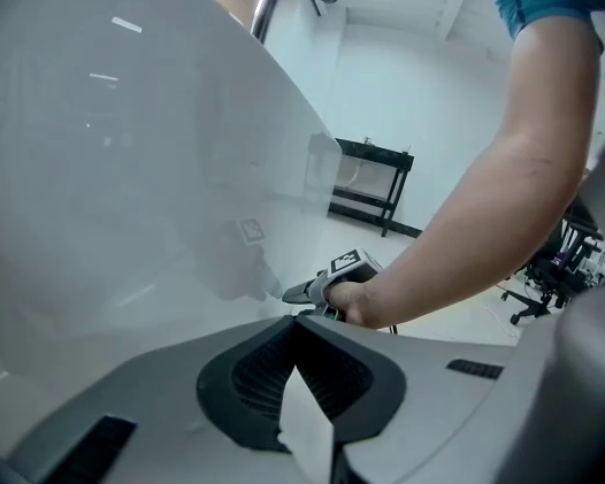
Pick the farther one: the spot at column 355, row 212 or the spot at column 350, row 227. spot at column 355, row 212
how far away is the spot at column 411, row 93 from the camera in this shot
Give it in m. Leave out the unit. 1.48
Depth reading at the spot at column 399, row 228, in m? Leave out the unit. 2.10
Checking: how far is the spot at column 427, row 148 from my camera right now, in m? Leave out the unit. 1.67
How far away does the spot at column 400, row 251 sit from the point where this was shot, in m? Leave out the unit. 1.48
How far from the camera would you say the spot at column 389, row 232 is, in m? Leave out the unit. 1.99
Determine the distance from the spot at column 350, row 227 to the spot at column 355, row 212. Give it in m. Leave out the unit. 0.50
